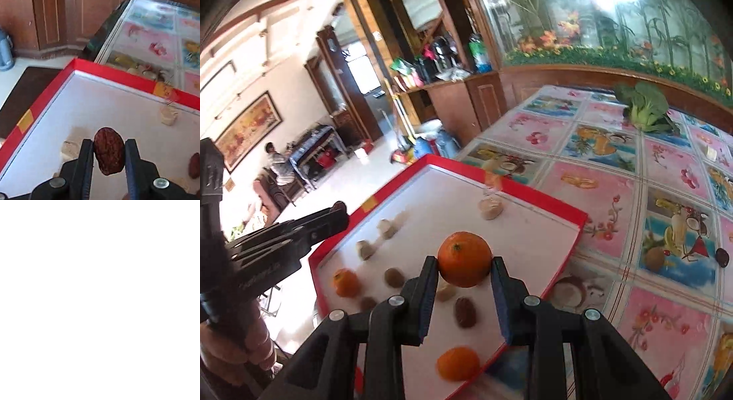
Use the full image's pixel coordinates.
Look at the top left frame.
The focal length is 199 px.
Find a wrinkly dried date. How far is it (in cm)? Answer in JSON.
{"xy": [108, 155], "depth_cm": 11.1}
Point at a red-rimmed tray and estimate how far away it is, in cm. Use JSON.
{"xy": [125, 79], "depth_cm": 27.9}
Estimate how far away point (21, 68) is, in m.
1.51
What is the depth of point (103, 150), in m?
0.11
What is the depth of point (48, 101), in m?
0.24
